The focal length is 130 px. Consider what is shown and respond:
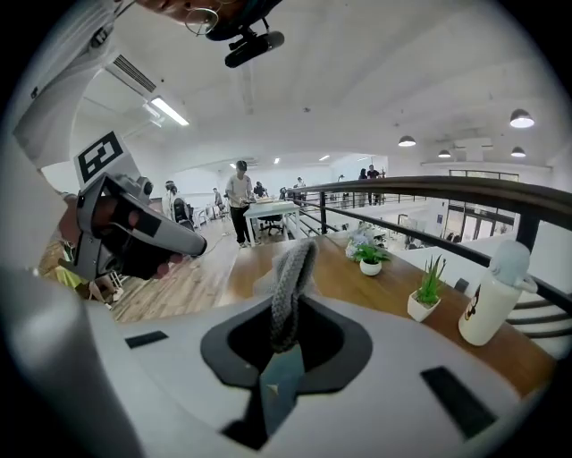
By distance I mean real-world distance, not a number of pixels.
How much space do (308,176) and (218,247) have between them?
4065 mm

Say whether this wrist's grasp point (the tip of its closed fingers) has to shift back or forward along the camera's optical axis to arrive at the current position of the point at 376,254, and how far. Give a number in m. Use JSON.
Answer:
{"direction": "forward", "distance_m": 0.215}

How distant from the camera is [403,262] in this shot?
1.184 feet

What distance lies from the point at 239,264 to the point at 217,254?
7.739ft

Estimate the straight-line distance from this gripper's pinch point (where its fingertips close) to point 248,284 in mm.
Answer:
321

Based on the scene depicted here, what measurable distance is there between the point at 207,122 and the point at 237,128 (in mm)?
858

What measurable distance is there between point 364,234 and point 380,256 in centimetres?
14.3

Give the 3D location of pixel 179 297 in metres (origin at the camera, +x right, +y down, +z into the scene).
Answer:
(-1.326, 0.841, 1.252)

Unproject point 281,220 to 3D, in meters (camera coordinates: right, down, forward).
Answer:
(-0.216, -0.184, 3.480)

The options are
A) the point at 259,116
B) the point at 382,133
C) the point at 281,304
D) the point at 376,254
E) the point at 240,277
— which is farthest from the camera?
the point at 382,133

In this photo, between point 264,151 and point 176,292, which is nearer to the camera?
point 176,292

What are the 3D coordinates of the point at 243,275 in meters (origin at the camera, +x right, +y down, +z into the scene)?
(-0.153, 0.162, 0.425)

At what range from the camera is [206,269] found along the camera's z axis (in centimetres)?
191.6

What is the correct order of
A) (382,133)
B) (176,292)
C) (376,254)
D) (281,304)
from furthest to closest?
(382,133)
(176,292)
(376,254)
(281,304)

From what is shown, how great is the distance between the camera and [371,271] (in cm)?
33.1

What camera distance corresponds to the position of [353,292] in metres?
0.297

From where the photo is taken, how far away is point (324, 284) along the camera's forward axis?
34.7 cm

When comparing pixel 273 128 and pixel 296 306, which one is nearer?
pixel 296 306

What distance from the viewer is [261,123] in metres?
3.108

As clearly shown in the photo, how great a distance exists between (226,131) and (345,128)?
3.410 metres

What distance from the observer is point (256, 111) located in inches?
112.42

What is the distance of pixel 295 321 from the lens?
85 millimetres

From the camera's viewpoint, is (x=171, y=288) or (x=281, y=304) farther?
(x=171, y=288)

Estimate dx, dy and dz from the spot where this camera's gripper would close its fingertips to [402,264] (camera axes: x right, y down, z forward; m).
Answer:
(0.374, 0.066, 0.249)

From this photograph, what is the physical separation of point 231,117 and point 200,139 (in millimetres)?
1096

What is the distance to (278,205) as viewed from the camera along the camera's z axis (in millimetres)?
1977

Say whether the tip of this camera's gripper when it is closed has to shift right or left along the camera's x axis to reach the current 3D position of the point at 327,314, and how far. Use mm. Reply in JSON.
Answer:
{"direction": "right", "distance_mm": 29}
